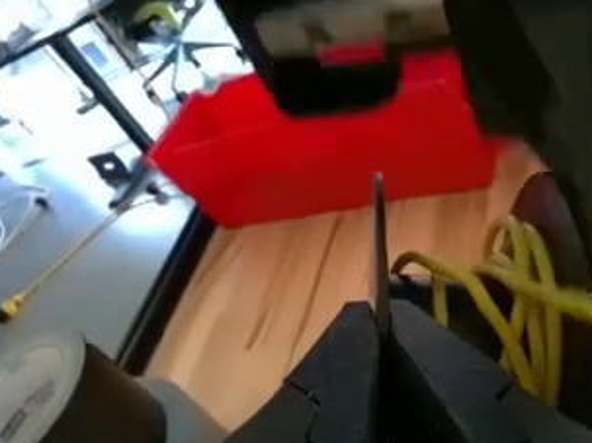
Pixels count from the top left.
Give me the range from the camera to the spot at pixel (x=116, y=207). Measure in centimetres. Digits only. 299.0
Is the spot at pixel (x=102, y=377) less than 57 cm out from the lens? Yes.
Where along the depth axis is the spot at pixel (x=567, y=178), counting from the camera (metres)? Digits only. 0.103
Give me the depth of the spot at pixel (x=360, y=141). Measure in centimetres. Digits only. 46.6
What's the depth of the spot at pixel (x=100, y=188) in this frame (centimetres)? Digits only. 326.3
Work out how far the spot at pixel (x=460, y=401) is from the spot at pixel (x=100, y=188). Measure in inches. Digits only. 132.2
